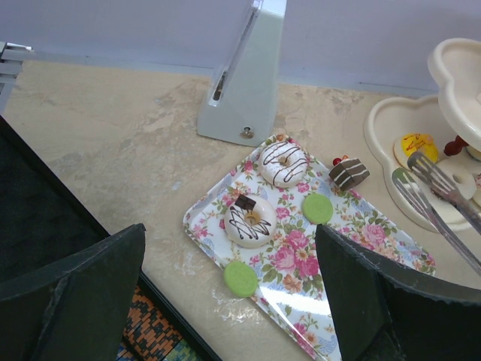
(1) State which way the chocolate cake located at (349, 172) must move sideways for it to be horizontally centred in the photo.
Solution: Left
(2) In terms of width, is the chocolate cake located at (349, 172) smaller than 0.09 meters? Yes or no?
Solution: Yes
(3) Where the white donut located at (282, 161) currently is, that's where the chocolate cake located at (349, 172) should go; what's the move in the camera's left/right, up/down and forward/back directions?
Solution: Left: 0.091 meters, then up: 0.016 meters, then forward: 0.008 meters
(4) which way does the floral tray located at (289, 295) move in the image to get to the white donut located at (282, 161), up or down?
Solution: Up
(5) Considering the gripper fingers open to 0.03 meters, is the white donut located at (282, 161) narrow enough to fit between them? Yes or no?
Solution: No
